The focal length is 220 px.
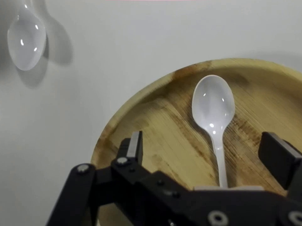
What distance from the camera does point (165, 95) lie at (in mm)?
196

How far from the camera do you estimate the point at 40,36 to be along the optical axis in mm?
202

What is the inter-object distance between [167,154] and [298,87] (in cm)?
13.0

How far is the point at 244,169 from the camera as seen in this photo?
8.19 inches

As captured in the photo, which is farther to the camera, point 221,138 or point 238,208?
point 221,138

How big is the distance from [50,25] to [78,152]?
13.0 cm

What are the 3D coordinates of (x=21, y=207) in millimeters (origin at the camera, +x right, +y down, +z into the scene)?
(-147, 107, 250)

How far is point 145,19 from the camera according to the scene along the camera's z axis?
200 millimetres

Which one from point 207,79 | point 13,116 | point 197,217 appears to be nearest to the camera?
point 197,217

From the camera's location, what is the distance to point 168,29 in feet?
0.652

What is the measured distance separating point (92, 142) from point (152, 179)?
148 millimetres

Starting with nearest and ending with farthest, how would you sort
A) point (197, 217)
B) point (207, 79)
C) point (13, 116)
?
point (197, 217) < point (207, 79) < point (13, 116)

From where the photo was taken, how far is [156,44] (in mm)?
202

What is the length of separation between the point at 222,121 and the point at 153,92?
68mm

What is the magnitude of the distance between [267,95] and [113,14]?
0.526ft

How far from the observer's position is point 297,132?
196 mm

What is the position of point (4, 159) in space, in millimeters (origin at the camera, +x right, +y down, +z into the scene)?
(-160, 51, 241)

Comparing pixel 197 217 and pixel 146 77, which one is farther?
pixel 146 77

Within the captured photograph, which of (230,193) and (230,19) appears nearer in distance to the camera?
(230,193)

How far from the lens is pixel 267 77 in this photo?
0.179 meters

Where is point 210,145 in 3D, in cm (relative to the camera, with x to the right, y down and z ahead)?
(5.8, 3.1, 20.7)

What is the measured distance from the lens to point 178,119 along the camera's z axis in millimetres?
205

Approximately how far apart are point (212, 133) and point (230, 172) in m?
0.047
